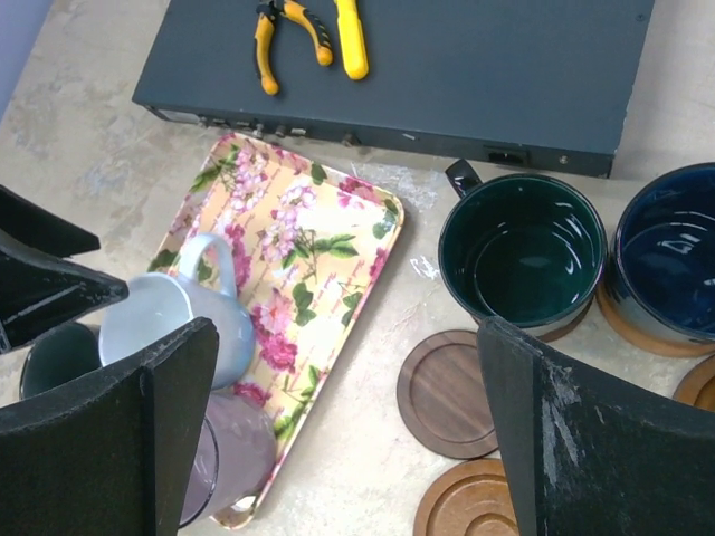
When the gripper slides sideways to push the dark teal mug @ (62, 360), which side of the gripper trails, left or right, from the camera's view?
Right
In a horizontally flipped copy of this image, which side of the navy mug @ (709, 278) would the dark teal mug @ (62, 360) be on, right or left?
Right
